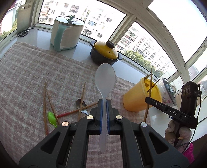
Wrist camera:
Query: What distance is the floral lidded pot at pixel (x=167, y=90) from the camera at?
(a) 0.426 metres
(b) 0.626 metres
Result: a
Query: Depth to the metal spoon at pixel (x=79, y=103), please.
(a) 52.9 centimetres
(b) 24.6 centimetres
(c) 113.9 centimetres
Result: b
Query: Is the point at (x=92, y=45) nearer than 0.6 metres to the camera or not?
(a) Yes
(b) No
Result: a
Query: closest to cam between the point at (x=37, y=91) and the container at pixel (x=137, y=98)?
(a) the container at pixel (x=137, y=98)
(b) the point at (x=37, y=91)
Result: b
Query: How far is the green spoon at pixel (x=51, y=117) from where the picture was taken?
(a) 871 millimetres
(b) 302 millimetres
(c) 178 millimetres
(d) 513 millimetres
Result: c
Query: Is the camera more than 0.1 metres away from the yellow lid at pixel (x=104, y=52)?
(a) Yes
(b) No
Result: a
